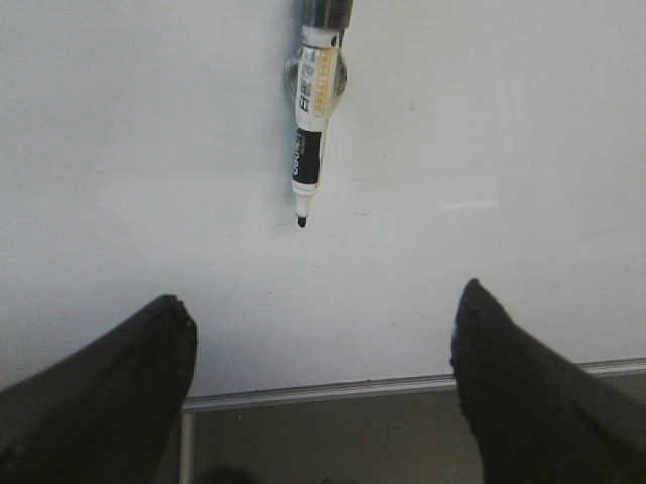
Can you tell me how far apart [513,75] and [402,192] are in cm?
8.6

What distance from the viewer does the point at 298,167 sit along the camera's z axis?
23.9cm

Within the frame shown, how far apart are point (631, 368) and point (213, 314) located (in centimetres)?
31.9

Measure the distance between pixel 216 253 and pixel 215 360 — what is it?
0.100 metres

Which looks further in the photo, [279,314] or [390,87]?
[279,314]

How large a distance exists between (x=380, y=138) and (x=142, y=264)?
168 mm

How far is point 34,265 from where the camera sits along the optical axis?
1.016 ft

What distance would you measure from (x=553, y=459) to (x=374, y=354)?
1.007ft

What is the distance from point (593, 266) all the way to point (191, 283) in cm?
26.8

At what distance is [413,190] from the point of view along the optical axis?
0.963ft

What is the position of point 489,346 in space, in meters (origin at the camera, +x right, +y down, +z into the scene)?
(0.031, 0.024, 0.095)

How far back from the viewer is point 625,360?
1.262 feet

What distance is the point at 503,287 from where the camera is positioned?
1.123ft

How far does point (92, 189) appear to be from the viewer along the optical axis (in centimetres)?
28.1

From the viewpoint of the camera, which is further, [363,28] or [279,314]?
[279,314]

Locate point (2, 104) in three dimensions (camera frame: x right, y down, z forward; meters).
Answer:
(-0.162, -0.058, 0.252)

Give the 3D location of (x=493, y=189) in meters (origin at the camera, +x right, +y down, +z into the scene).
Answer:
(0.101, -0.018, 0.296)

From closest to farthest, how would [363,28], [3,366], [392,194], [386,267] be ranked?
[363,28] → [392,194] → [386,267] → [3,366]

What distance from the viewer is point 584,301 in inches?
13.91

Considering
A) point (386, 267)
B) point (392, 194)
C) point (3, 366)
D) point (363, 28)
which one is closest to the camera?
point (363, 28)

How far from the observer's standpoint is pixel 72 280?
31.8 centimetres

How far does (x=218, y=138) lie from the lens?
0.268m

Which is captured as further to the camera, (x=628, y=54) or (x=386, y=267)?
(x=386, y=267)
